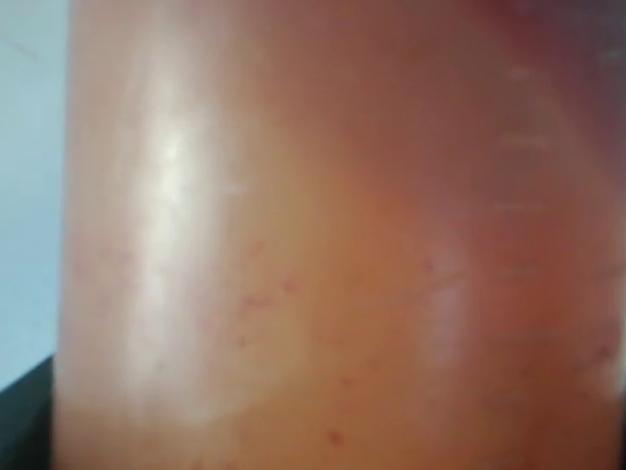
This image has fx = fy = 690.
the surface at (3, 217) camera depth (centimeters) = 32.2
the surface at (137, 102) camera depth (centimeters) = 7.4
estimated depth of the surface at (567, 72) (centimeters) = 7.3
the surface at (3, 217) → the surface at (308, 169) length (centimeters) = 28.9
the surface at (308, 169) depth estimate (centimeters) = 7.0
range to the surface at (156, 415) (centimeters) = 7.5
